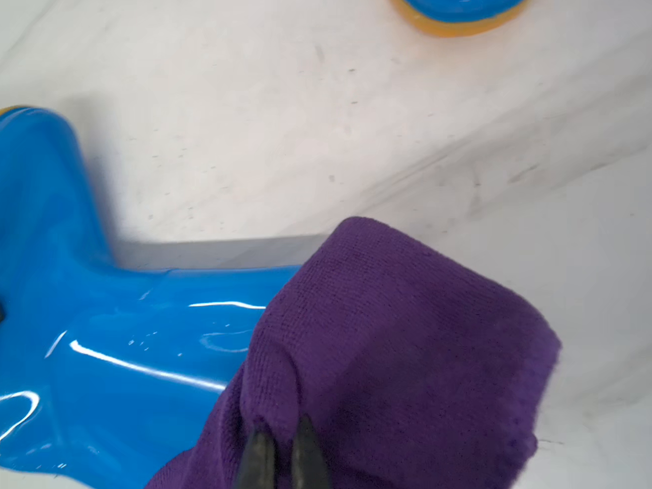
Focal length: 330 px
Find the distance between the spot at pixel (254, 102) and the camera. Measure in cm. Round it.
24 centimetres
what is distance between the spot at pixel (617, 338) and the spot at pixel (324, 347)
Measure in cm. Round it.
16 centimetres
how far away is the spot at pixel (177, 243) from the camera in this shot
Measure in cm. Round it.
24 centimetres
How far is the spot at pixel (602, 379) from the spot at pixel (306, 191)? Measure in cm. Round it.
18 centimetres
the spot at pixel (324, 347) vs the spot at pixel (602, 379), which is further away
the spot at pixel (602, 379)
